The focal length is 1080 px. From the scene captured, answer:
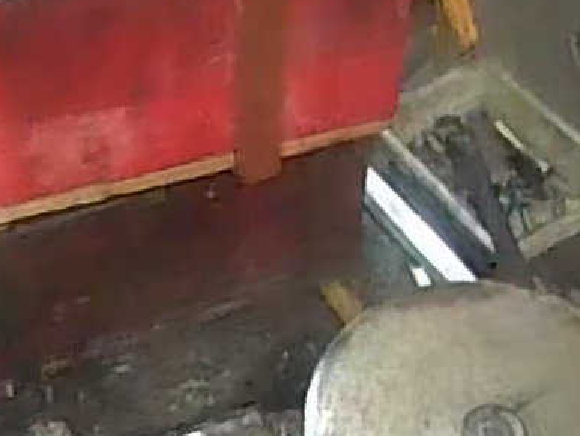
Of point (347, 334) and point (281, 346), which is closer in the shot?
point (347, 334)

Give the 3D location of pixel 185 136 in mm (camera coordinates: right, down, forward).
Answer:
(-61, -48, 625)

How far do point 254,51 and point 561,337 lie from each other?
0.753ft

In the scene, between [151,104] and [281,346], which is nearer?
[151,104]

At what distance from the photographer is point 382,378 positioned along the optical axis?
587 millimetres

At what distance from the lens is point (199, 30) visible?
1.905 ft

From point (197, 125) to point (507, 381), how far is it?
221 millimetres

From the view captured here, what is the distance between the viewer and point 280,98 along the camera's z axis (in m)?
0.627

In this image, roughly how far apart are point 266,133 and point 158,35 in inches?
3.94

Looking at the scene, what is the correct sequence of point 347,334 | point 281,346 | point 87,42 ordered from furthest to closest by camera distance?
point 281,346 > point 347,334 > point 87,42

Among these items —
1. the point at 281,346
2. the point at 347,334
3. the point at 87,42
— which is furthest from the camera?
the point at 281,346

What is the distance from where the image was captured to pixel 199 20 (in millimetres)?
576

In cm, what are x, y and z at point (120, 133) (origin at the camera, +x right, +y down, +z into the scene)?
(-9.6, -4.8, 60.7)

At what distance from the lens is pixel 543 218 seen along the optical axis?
847mm

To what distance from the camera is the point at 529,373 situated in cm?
59.1

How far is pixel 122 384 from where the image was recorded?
0.751 meters

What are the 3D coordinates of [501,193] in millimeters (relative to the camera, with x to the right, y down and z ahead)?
(164, -20, 864)

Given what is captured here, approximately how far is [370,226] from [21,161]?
333 mm

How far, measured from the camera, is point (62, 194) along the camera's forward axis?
2.042ft

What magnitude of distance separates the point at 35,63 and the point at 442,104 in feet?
1.468

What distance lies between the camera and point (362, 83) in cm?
64.1

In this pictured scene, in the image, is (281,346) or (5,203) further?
(281,346)
